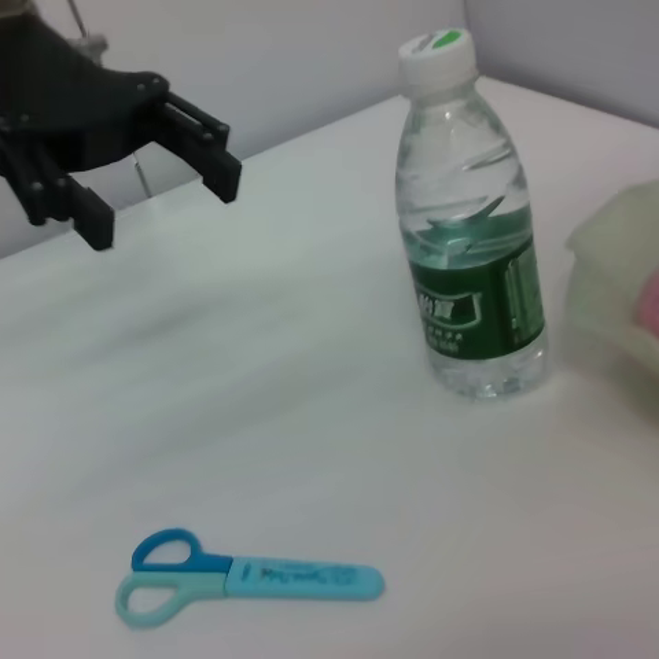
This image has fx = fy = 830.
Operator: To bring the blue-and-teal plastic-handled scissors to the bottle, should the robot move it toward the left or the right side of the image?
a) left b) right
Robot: b) right
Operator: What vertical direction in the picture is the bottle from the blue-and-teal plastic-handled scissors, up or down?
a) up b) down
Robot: a) up
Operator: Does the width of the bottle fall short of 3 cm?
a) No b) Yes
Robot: a) No
